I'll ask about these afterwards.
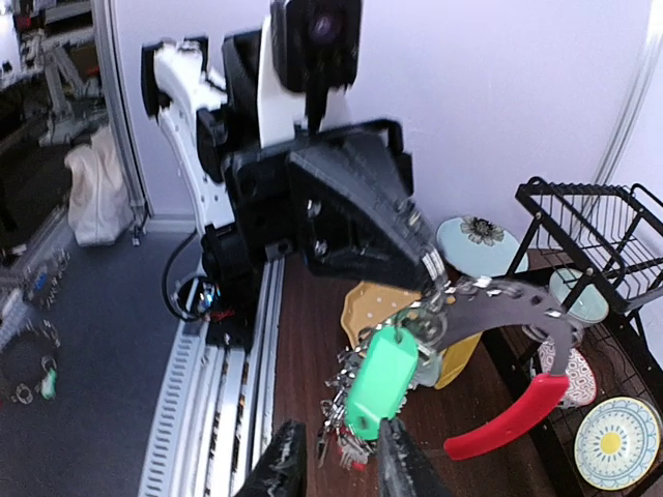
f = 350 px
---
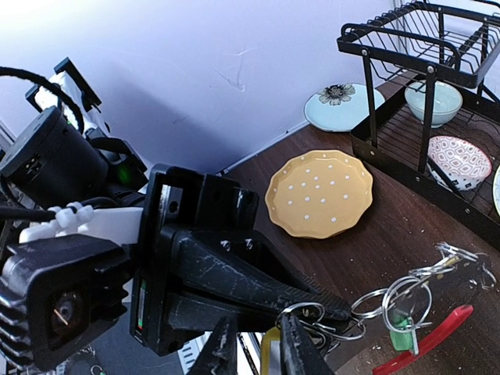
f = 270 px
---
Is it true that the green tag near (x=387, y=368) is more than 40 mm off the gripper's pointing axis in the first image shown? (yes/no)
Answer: No
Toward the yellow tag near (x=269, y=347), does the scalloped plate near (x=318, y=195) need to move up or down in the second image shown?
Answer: down
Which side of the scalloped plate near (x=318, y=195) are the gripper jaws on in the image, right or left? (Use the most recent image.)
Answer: left
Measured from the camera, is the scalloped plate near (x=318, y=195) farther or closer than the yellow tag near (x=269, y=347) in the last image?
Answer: farther
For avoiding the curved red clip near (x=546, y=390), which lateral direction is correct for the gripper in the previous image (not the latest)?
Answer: left
